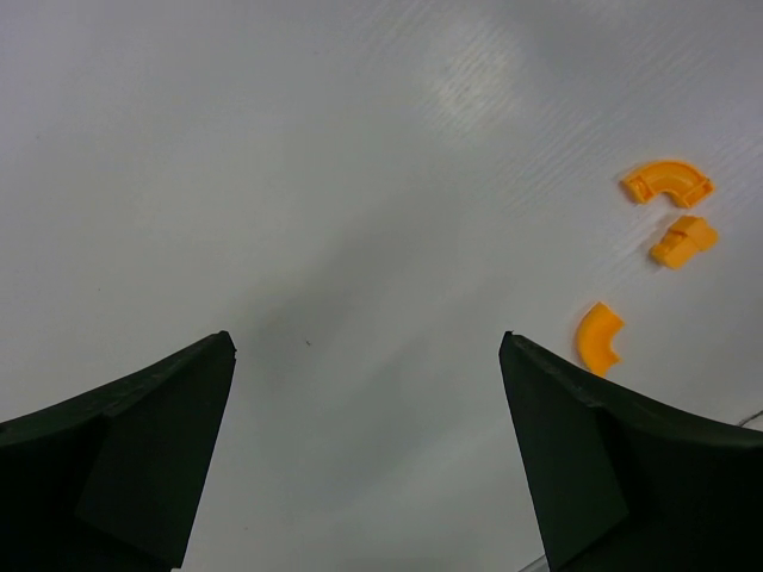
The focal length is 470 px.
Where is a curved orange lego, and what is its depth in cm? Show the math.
Position in the image: (680, 179)
Edge pixels: (624, 179), (713, 186)
Apparent size = √((713 - 624)² + (186 - 179)²) = 89 px
True size ≈ 4.5 cm
Distance = focal length × true size / apparent size = 470 × 4.5 / 89 = 23.8 cm
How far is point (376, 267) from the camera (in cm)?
26.7
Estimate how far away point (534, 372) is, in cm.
11.7
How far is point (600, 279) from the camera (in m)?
0.258
